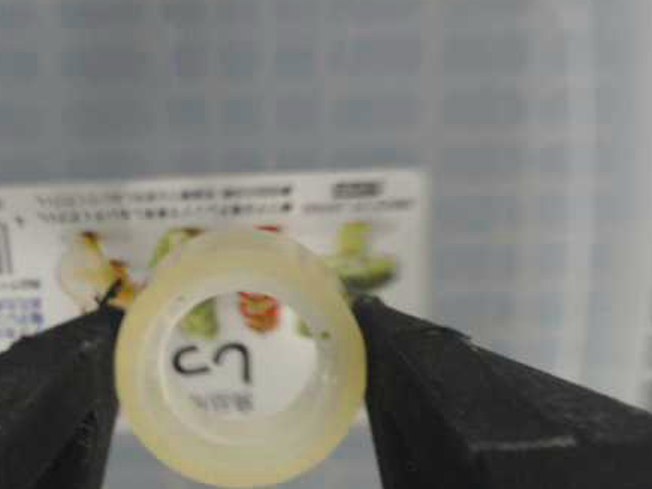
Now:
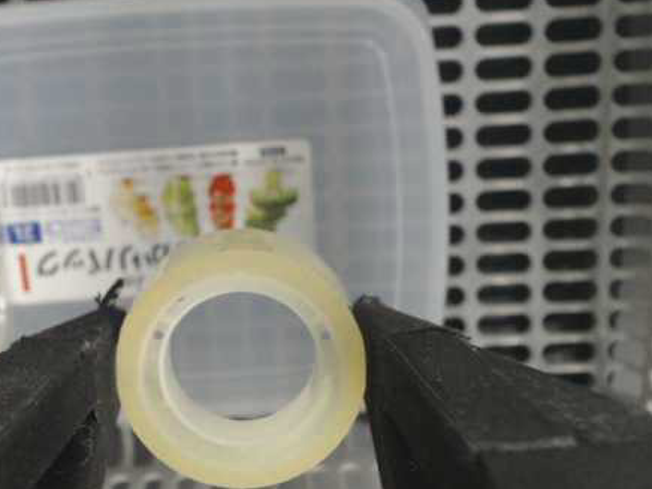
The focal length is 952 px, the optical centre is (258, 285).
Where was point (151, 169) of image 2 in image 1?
[134, 216]
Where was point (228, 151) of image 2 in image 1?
[275, 187]
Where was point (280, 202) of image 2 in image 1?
[365, 279]
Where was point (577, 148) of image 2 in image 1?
out of view
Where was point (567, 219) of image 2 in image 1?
out of view
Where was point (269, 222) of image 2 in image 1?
hidden
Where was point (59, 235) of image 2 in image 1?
out of view
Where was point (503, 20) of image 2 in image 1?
out of view
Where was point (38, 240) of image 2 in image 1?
out of view
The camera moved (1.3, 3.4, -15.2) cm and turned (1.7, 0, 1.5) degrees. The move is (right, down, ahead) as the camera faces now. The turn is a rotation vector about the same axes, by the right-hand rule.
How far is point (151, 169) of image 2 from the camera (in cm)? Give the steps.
Same point in image 1: (134, 216)
Lens distortion: small
With the camera's turn undone = (134, 216) rotated by (-1.7, 0, -1.5) degrees = (133, 248)
Shift in y = 248 − 169 = 79 px
Pixels from centre = 248 − 285 = -37 px
Depth = (focal length × move down − pixels from centre × move ahead) / shift = (952 × 3.4 − (-37) × (-15.2)) / 79 = (3236.8 − 562.4) / 79 = 2674.4 / 79 = 33.9 cm
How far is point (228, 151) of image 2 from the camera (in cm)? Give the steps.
Same point in image 1: (275, 187)
Lens distortion: small
With the camera's turn undone = (275, 187) rotated by (-1.7, 0, -1.5) degrees = (273, 215)
Shift in y = 215 − 151 = 64 px
Pixels from centre = 215 − 285 = -70 px
Depth = (focal length × move down − pixels from centre × move ahead) / shift = (952 × 3.4 − (-70) × (-15.2)) / 64 = (3236.8 − 1064) / 64 = 2172.8 / 64 = 34.0 cm
